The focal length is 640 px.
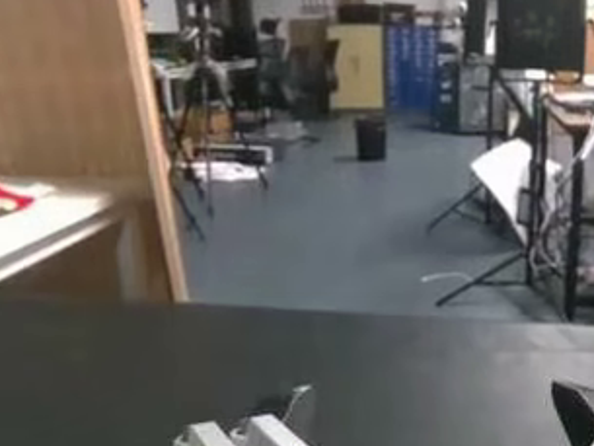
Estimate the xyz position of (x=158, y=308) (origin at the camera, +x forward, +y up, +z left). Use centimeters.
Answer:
(72.6, -9.4, 14.6)

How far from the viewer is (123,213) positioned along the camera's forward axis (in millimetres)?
1346

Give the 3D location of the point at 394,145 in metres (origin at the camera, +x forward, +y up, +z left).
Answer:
(6.045, 0.736, -0.932)

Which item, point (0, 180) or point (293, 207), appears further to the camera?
point (293, 207)

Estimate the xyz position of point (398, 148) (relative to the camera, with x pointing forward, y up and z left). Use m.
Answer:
(5.828, 0.675, -0.935)

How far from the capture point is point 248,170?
203.62 inches

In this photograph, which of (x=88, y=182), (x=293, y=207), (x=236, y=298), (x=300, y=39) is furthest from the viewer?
(x=300, y=39)

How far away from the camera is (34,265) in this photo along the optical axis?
3.591 feet

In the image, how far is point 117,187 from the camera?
53.10 inches

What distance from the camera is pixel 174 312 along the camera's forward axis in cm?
71.1

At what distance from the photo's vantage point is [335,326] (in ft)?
2.111

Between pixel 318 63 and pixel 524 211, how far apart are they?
15.690 feet

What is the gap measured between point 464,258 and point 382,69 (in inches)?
192.33

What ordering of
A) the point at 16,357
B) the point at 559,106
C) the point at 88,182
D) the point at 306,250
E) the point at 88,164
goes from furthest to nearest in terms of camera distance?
the point at 306,250 > the point at 559,106 > the point at 88,164 > the point at 88,182 > the point at 16,357

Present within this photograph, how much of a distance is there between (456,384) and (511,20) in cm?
188.8

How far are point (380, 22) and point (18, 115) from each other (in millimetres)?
6312

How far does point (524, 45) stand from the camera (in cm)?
208.6

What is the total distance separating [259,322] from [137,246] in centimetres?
79.9

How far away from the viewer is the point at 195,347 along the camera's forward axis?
24.85 inches

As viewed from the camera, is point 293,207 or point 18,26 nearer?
point 18,26

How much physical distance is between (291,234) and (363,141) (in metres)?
2.118

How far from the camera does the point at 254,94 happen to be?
21.998 ft

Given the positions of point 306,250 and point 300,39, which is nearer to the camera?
point 306,250
